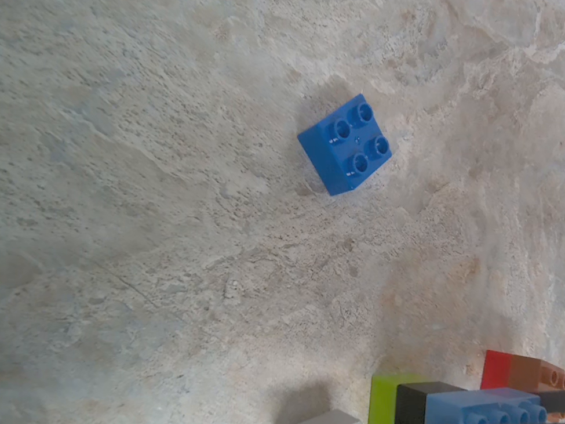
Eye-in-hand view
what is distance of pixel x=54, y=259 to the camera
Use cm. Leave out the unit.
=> 13.8
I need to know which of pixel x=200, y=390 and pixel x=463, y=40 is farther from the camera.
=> pixel x=463, y=40
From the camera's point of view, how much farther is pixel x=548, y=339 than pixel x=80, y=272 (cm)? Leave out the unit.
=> 11.7
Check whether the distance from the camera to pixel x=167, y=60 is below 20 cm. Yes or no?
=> yes
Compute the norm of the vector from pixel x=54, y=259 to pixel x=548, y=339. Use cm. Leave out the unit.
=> 30.7
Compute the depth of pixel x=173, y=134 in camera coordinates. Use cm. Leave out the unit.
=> 15.8
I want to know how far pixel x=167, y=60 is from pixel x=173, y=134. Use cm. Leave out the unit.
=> 2.6
